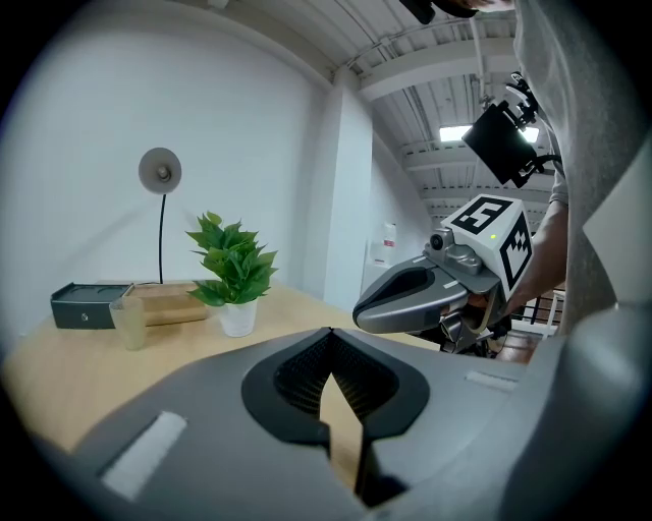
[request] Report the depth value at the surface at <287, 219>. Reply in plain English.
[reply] The estimated depth of the surface at <287, 219> from the camera is 1038 millimetres.
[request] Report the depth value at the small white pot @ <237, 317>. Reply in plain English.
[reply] The estimated depth of the small white pot @ <237, 317> from the camera is 303 millimetres.
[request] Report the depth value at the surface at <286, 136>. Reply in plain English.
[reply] The estimated depth of the surface at <286, 136> from the camera is 916 millimetres.
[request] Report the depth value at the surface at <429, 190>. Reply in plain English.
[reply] The estimated depth of the surface at <429, 190> from the camera is 3507 millimetres.
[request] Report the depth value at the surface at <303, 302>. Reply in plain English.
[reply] The estimated depth of the surface at <303, 302> from the camera is 600 millimetres.
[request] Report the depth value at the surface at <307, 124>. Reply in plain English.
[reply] The estimated depth of the surface at <307, 124> from the camera is 1011 millimetres.
